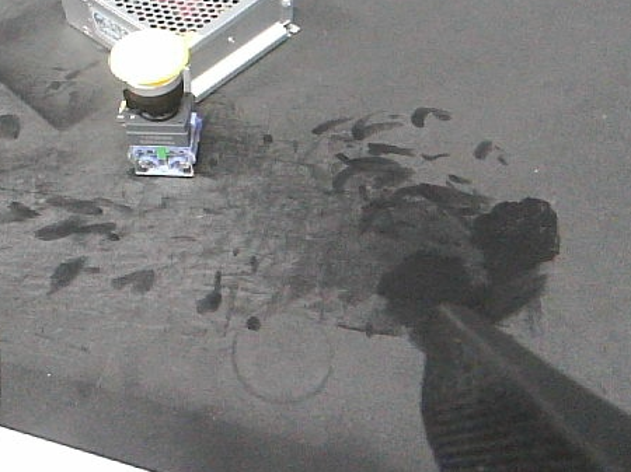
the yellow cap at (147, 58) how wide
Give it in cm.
around 3.8 centimetres
